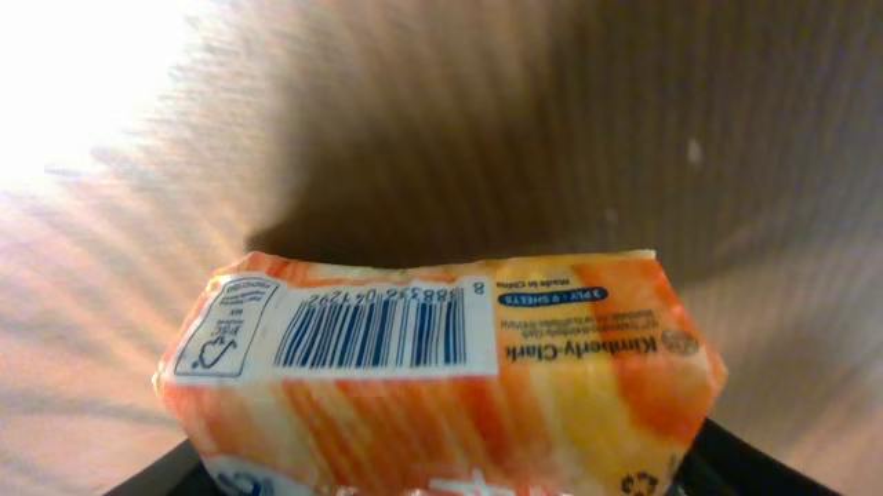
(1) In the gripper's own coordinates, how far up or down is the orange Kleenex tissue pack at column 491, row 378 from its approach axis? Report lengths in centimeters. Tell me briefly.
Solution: Shift 3.5cm up to line up.
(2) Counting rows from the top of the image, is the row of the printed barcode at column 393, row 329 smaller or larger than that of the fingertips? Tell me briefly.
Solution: The row number is smaller for the printed barcode at column 393, row 329.
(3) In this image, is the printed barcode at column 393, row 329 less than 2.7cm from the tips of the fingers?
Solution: No
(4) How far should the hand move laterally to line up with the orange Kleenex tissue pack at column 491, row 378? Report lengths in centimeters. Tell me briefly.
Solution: Maybe 0.7cm right.
